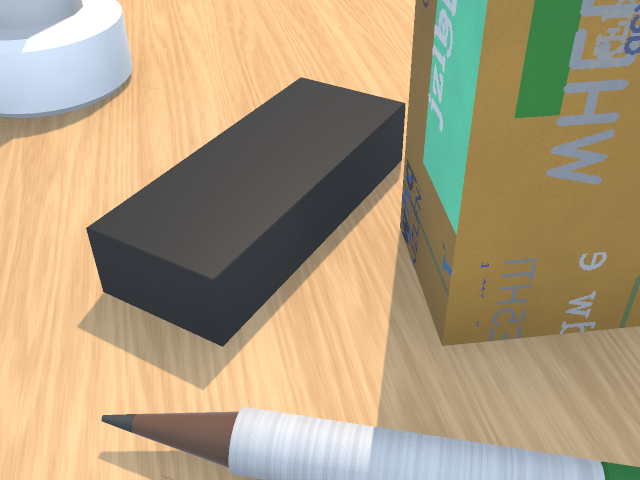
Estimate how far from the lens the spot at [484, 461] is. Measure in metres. 0.149 m
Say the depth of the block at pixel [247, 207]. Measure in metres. 0.207 m
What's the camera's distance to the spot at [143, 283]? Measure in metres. 0.200 m
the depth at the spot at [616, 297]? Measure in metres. 0.191 m
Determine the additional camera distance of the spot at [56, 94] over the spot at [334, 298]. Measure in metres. 0.088 m
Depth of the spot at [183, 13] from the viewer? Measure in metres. 0.406 m
